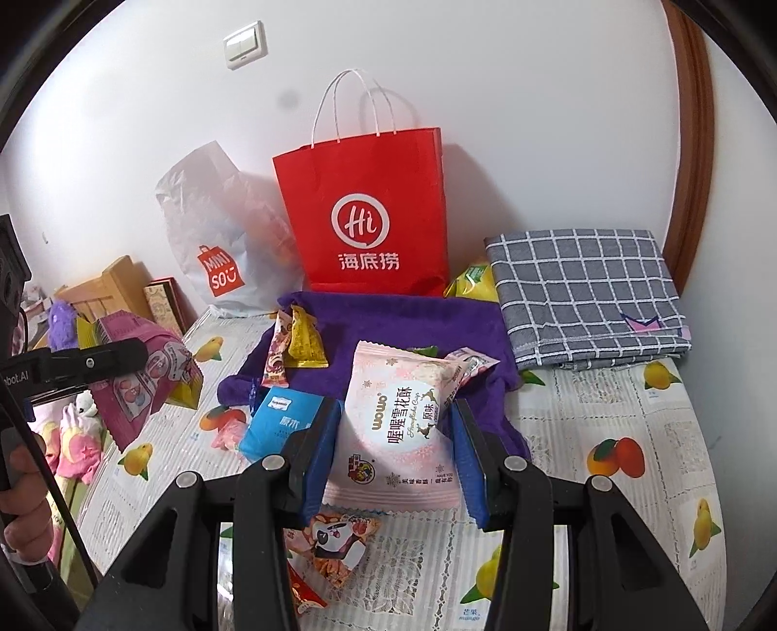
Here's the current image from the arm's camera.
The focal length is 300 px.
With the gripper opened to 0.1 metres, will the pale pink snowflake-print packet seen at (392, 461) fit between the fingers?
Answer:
yes
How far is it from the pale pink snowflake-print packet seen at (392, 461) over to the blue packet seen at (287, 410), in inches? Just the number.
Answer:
8.4
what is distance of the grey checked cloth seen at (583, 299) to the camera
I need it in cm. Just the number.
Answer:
37.9
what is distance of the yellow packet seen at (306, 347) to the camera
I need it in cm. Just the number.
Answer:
39.4
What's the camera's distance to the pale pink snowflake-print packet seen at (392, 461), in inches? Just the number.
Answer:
3.9
